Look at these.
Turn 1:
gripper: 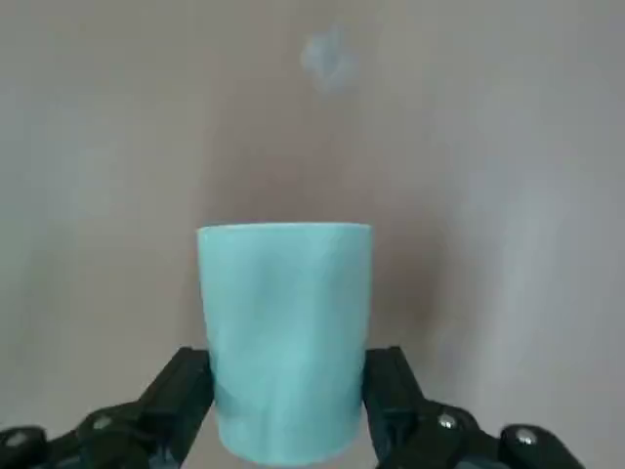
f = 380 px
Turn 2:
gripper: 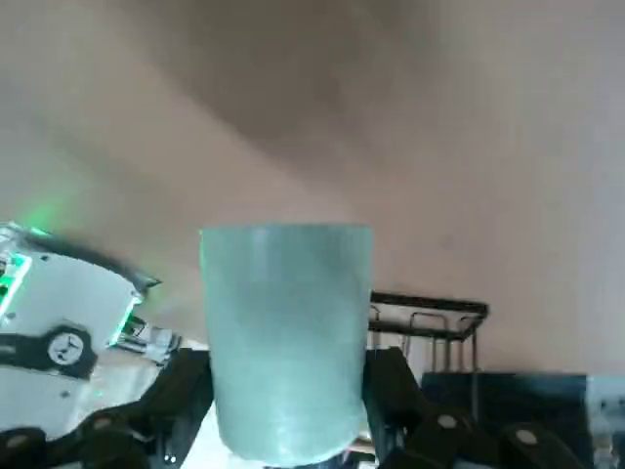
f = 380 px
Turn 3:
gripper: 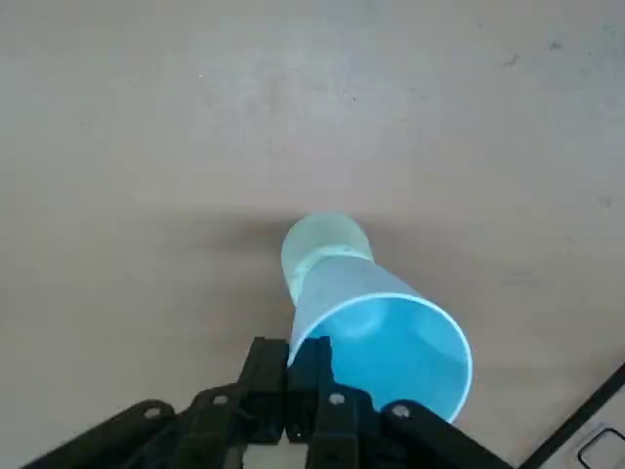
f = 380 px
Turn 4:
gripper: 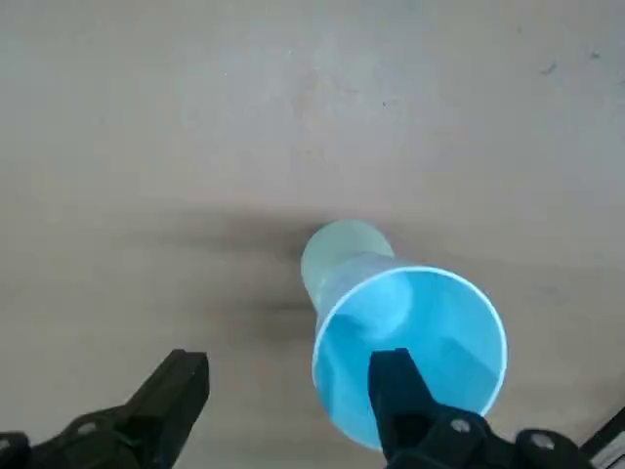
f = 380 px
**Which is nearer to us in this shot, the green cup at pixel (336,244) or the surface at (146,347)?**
green cup at pixel (336,244)

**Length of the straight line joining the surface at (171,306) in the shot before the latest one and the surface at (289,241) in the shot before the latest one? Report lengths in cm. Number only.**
11.7

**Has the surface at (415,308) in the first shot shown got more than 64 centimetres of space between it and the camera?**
no

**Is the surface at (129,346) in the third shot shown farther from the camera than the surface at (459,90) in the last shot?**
yes

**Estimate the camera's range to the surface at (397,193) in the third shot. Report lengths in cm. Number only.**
30.8

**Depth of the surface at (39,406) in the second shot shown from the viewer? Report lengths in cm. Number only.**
45.6

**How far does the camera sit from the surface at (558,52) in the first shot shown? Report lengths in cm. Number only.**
23.9

